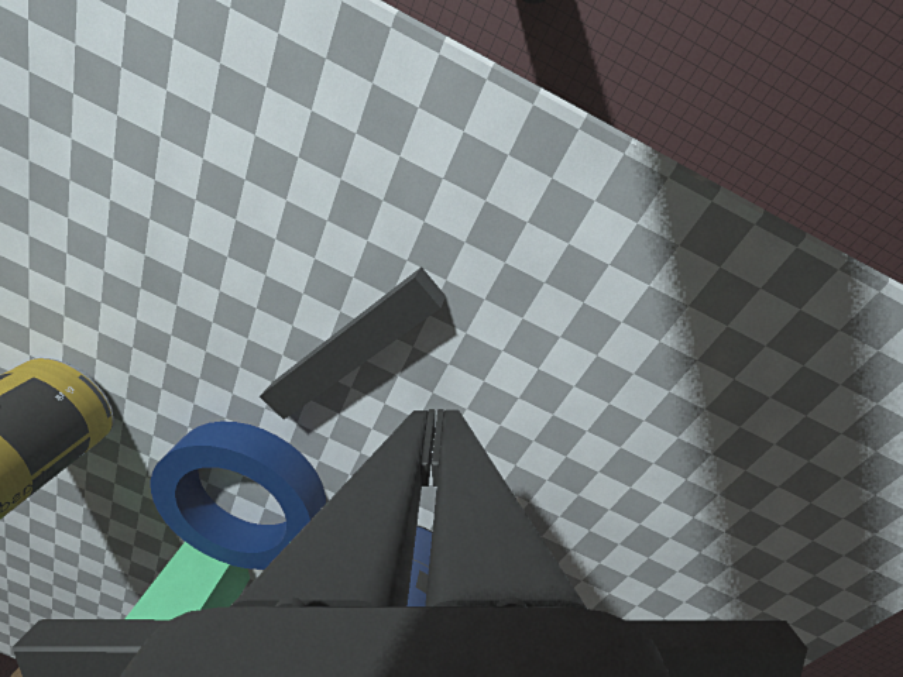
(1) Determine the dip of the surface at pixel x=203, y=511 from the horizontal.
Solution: 90°
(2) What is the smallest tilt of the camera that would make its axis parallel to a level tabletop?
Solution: 62°
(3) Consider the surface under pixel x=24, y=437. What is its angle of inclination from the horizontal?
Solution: 90°
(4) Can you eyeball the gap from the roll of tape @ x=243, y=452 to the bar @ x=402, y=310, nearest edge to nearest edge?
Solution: 3.1 centimeters
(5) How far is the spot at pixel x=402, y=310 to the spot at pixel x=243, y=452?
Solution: 13.9 centimeters
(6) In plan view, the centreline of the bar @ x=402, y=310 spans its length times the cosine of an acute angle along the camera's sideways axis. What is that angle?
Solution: 39°
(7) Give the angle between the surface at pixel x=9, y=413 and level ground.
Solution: 90°
